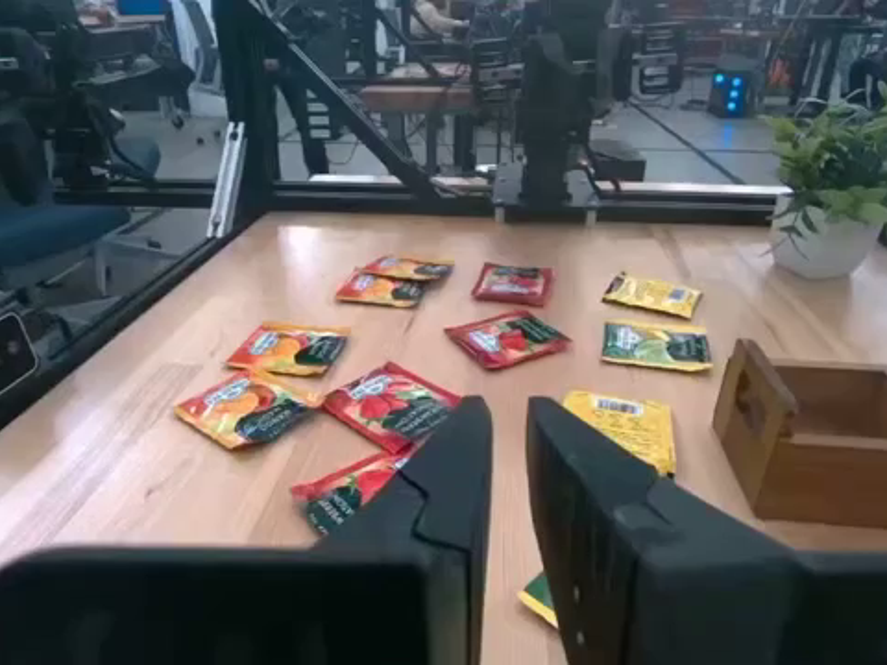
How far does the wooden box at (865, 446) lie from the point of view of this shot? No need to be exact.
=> roughly 28 cm
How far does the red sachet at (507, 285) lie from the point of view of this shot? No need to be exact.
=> roughly 54 cm
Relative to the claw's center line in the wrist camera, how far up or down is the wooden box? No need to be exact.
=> 9 cm down
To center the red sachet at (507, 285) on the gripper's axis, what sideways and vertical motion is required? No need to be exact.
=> 5 cm right; 10 cm down
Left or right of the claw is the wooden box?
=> right
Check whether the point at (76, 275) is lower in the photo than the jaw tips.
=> no
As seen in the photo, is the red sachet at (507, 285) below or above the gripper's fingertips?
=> above
